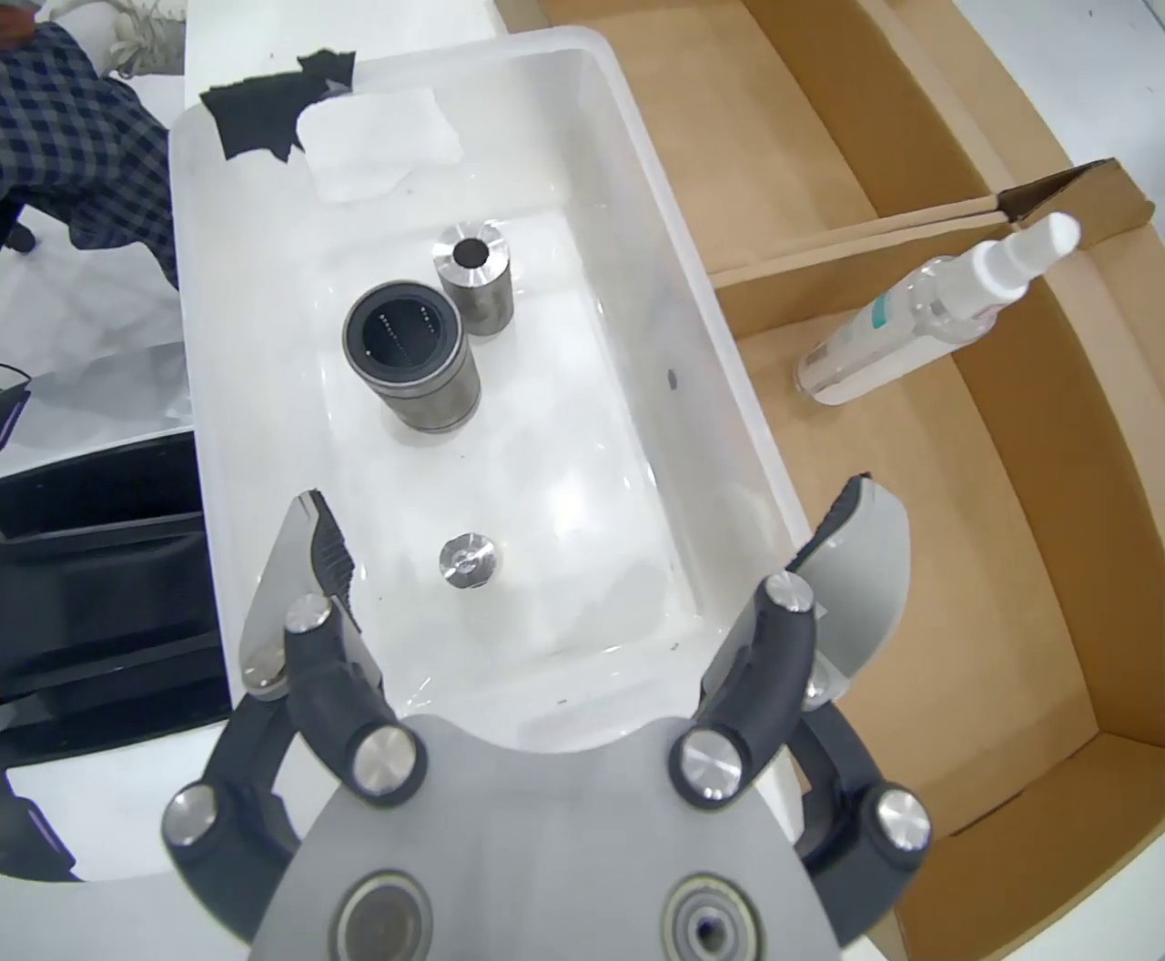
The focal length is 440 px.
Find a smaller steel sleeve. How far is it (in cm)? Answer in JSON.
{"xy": [473, 280], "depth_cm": 21.3}
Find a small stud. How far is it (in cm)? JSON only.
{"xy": [470, 561], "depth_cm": 19.0}
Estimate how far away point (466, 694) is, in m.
0.23
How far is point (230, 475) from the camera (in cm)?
15.3
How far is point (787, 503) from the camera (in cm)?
15.0
